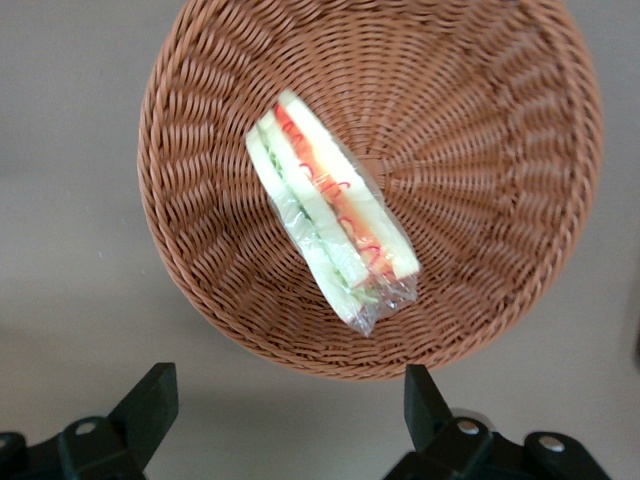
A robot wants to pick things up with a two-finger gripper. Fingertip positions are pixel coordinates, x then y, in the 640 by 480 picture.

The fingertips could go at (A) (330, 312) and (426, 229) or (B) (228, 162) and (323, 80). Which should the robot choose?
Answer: A

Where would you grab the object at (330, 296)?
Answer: [[305, 302], [409, 178]]

